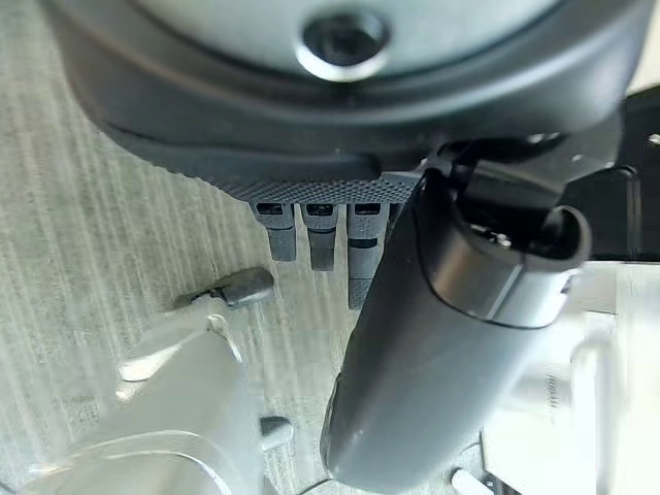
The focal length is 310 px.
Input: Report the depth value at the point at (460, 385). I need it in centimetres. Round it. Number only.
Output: 7
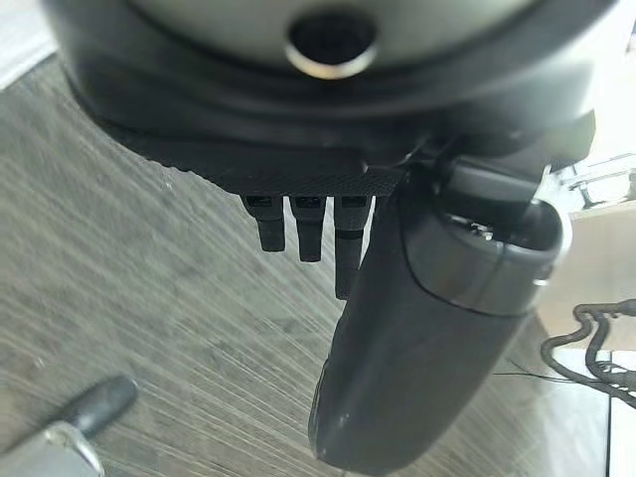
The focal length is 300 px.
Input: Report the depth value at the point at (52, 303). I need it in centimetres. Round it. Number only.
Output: 47
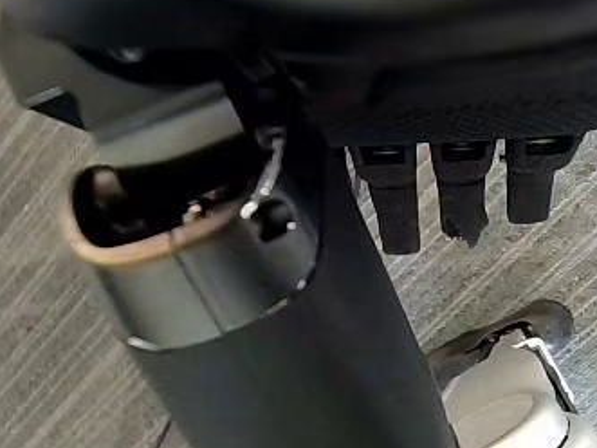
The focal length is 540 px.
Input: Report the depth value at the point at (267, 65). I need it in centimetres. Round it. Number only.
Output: 6
